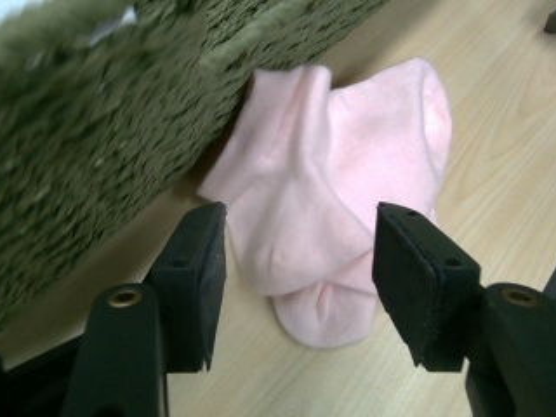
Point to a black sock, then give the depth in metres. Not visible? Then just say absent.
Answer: absent
